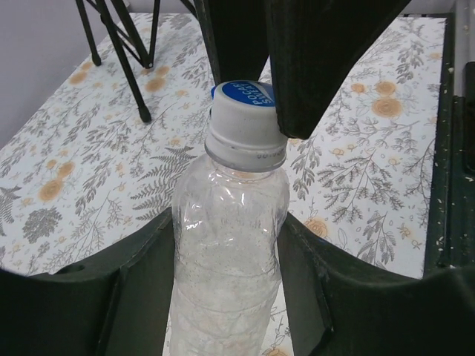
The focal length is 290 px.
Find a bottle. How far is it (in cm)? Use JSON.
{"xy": [230, 205], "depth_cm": 11.2}
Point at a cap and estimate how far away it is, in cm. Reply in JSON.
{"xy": [245, 139], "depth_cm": 9.9}
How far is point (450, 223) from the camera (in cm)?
32.1
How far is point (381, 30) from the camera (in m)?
0.090
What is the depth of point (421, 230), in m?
0.319
